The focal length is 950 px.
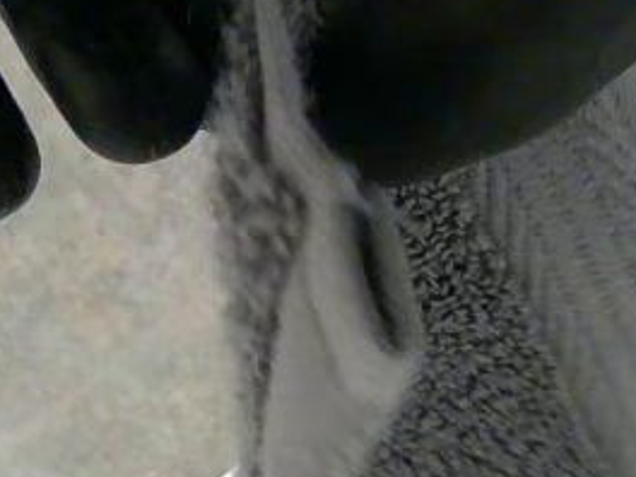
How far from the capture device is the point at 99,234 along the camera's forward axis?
684 mm

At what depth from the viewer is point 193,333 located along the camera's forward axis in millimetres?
707

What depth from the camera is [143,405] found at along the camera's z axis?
0.70m

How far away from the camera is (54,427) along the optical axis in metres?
0.68

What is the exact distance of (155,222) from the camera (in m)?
0.69

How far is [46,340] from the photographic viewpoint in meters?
0.68

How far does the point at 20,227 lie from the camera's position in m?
0.67

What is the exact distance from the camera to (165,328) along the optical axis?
0.70 m
